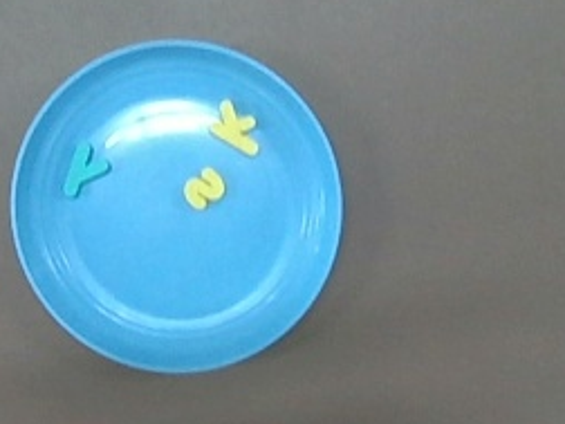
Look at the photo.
Measured from the camera, the blue plate located at (169, 312) is 21.5 inches away.
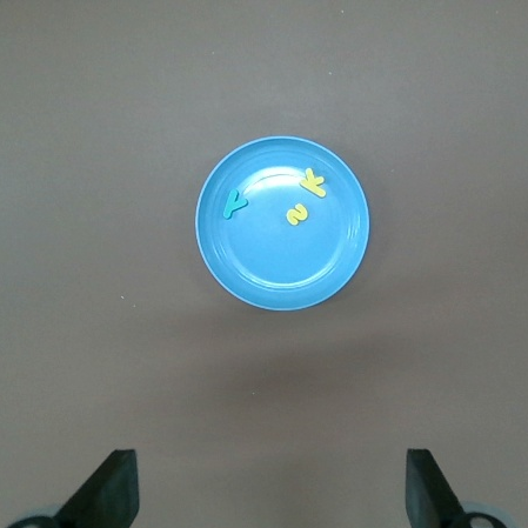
Measured from the camera, the blue plate located at (275, 265) is 21.5 inches away.
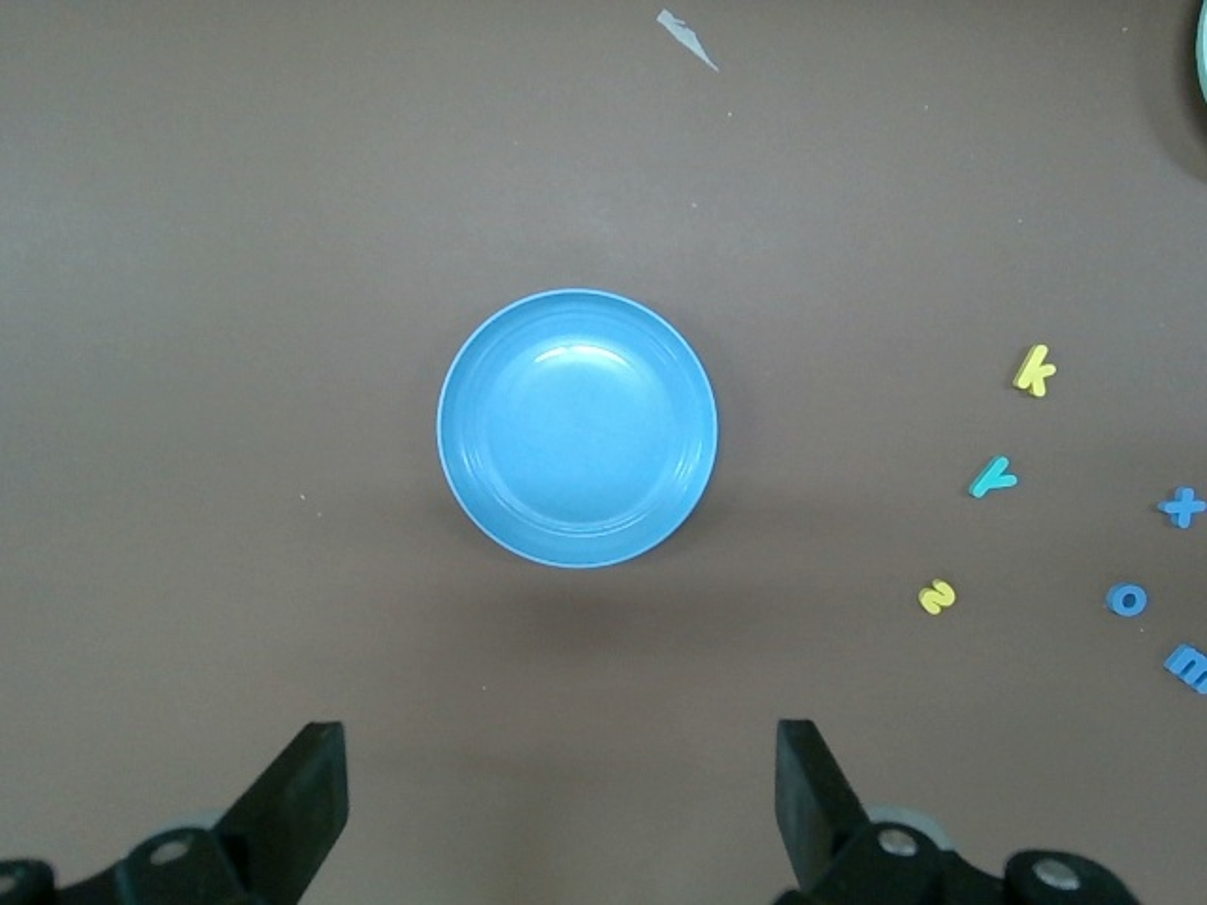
Measured from the camera, the blue plate located at (578, 428) is 21.1 inches away.
